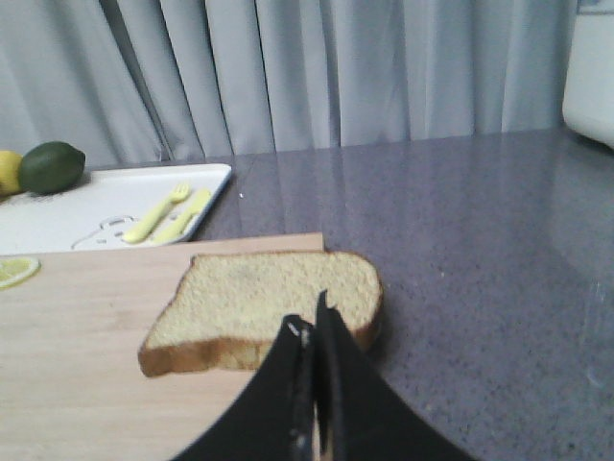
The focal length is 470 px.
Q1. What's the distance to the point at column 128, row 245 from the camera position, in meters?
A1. 0.480 m

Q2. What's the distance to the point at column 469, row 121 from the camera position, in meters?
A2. 0.744 m

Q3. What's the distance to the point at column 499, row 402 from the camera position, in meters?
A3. 0.251 m

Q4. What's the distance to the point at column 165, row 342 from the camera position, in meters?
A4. 0.272 m

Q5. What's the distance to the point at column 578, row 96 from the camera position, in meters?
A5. 0.622 m

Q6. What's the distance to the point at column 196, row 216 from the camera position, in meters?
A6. 0.532 m

